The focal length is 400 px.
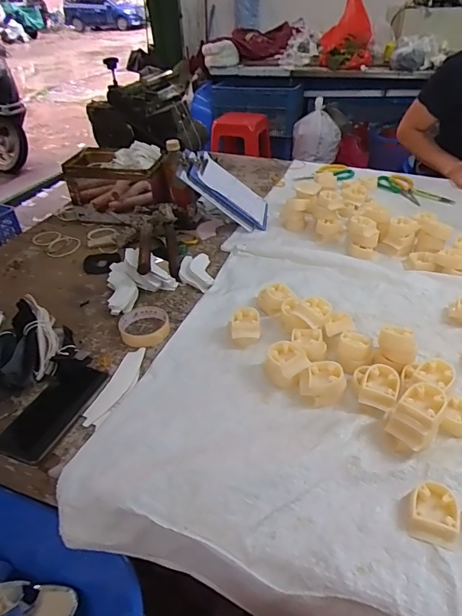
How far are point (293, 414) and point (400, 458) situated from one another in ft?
0.46

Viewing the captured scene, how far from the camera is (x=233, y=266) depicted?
83.0 cm

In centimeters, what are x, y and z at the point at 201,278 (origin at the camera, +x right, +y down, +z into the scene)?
(-5.7, -5.7, 78.0)

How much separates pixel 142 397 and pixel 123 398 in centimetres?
2.7

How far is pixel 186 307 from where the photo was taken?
29.87 inches

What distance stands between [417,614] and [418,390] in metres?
0.23

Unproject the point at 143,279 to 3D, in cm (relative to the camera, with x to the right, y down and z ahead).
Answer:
(-17.0, -5.7, 78.9)

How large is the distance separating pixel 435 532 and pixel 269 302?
418 millimetres

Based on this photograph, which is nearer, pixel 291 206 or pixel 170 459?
pixel 170 459

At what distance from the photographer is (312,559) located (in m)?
0.41

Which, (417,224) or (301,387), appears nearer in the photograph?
(301,387)

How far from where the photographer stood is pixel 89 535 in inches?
17.67

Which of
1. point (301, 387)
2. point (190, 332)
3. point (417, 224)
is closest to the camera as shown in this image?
point (301, 387)

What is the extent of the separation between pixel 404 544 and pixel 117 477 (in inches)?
12.64

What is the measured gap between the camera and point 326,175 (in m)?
1.12

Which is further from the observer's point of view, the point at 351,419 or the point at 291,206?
the point at 291,206

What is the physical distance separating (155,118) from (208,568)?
108.3cm

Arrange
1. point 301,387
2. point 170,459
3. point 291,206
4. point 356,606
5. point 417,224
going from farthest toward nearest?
point 291,206
point 417,224
point 301,387
point 170,459
point 356,606

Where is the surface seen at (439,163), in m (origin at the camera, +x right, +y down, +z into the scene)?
(0.651, -0.451, 1.259)

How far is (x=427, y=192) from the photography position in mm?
1153

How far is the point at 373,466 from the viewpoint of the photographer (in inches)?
19.13

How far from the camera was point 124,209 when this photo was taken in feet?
3.29

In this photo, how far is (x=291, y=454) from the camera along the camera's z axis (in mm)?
488
